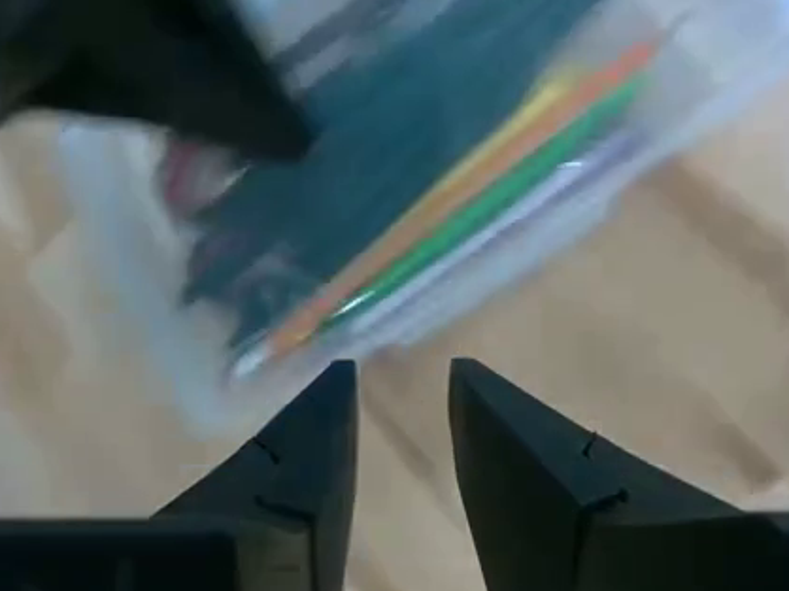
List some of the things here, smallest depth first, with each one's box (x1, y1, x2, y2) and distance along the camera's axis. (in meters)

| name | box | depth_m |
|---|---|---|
| green pencil | [321, 74, 644, 330] | 0.210 |
| orange pencil | [240, 42, 657, 368] | 0.221 |

